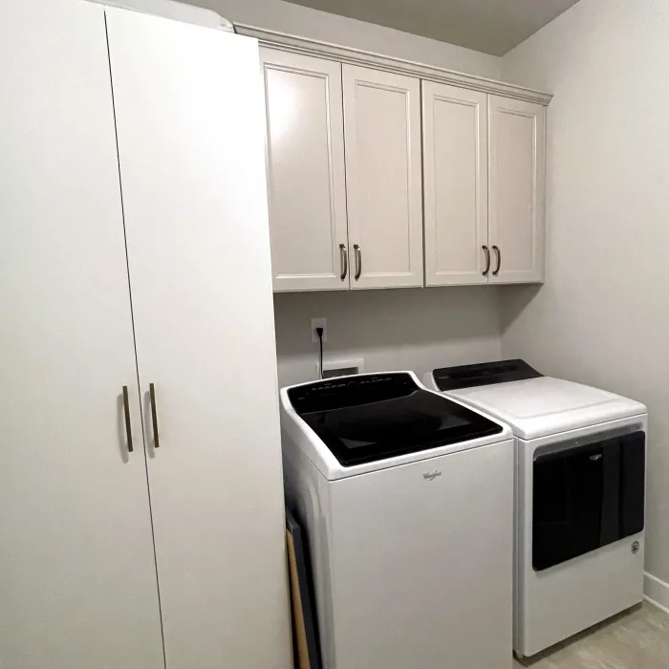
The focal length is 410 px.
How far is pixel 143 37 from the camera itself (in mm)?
1047

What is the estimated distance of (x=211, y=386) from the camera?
1192 millimetres

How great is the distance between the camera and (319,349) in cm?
203

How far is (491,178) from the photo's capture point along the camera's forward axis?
6.44 feet

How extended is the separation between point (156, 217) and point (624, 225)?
190cm

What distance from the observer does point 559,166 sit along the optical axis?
2.05m

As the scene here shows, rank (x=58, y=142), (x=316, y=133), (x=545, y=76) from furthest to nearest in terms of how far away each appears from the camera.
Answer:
(x=545, y=76) > (x=316, y=133) > (x=58, y=142)

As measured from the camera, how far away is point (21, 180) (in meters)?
0.97

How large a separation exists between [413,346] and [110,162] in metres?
1.65

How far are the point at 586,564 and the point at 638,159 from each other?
167 cm

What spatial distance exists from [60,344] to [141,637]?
858mm

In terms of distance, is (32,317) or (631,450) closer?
(32,317)

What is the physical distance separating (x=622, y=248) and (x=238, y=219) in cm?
168

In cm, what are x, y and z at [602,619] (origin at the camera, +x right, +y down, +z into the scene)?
(111, 118, 168)

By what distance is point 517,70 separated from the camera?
2.23 meters

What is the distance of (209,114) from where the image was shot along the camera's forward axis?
1124mm

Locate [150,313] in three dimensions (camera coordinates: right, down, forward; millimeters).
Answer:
(-502, -56, 1109)

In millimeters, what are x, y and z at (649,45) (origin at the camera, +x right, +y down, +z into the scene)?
(1267, -1163, 1635)

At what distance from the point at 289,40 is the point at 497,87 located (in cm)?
103

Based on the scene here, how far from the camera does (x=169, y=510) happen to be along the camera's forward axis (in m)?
1.17

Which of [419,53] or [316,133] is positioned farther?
[419,53]

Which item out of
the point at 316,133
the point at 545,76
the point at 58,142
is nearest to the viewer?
the point at 58,142
